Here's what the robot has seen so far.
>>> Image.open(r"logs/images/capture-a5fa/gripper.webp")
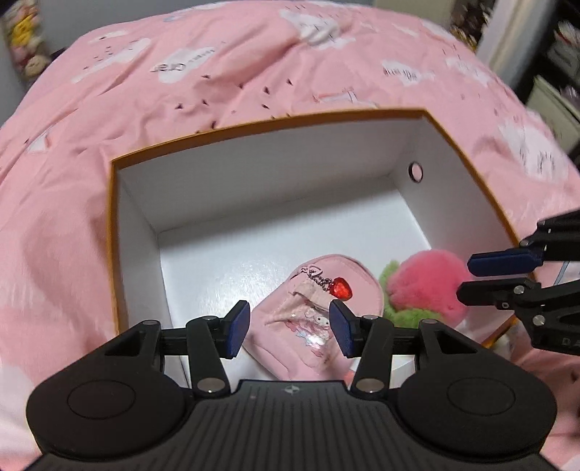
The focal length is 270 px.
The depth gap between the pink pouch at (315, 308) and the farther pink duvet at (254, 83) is 7.3 inches.
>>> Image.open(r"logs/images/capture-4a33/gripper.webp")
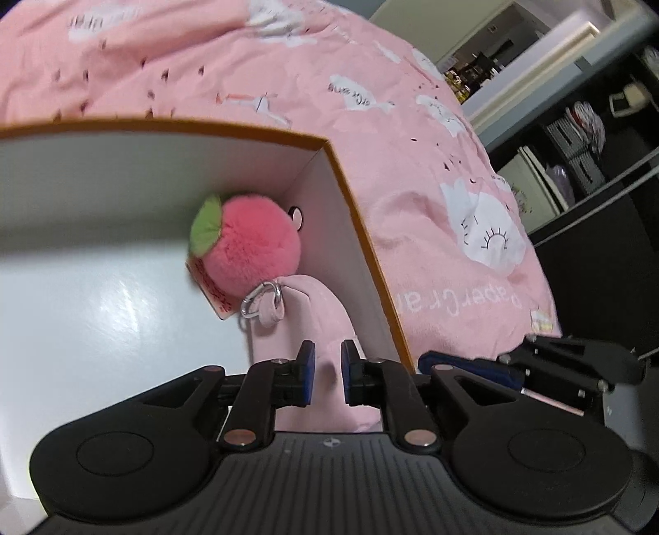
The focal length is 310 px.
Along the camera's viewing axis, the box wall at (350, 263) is 8.5 inches out.
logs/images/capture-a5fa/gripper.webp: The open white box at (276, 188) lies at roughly 10.9 inches from the camera.
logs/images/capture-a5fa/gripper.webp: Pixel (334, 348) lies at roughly 7.8 inches from the camera.
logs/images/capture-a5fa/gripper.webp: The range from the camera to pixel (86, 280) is 6.7 inches.
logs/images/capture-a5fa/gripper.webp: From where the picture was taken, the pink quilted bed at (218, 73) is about 13.4 inches away.
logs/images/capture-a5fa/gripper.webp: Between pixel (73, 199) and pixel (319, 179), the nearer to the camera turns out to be pixel (73, 199).
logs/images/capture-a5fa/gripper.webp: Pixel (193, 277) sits 10.0 inches from the camera.
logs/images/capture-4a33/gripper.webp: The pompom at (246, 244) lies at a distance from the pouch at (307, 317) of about 2.7 inches.
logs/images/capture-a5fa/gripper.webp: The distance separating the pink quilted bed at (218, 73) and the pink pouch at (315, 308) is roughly 14.2 inches.
